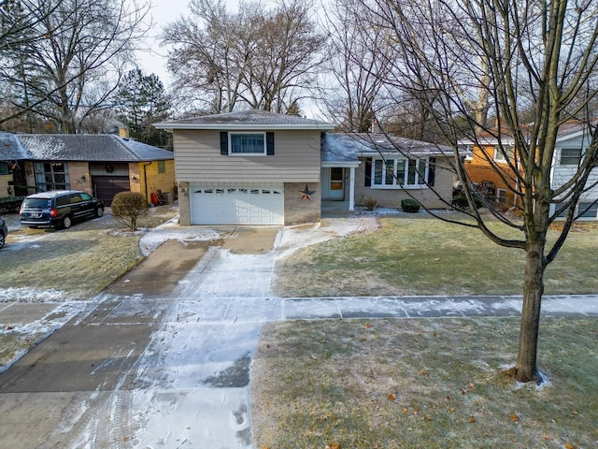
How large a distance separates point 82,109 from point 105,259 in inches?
1344

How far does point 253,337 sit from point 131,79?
4165 centimetres

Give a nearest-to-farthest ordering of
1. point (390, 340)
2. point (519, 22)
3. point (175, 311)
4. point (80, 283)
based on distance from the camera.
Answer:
point (519, 22)
point (390, 340)
point (175, 311)
point (80, 283)

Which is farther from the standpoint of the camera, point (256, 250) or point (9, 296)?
point (256, 250)

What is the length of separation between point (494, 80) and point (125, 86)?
140ft

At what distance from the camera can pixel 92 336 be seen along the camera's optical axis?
6.79m

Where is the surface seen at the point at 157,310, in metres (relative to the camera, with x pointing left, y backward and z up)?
(2.87, -7.86, -1.73)

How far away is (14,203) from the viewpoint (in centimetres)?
2098

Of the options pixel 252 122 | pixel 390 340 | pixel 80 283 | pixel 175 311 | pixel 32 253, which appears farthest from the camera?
pixel 252 122

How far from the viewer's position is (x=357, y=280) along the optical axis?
373 inches

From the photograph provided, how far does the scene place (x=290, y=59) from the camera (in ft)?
99.8

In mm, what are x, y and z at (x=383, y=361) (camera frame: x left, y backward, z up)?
(-1229, -5637, -1989)

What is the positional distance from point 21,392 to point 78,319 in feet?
8.02

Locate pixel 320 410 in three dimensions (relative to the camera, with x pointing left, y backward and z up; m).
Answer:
(-0.25, -4.56, -2.18)

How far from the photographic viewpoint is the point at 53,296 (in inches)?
341

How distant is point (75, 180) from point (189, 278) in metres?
16.7

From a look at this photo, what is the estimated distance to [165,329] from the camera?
22.8 ft

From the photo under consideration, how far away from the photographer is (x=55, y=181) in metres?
22.9

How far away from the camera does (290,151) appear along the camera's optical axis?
53.7 feet

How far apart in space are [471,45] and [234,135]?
12968 millimetres

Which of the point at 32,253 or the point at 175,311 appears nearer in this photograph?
the point at 175,311

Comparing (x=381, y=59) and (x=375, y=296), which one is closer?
(x=381, y=59)

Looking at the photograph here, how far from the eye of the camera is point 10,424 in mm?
4504
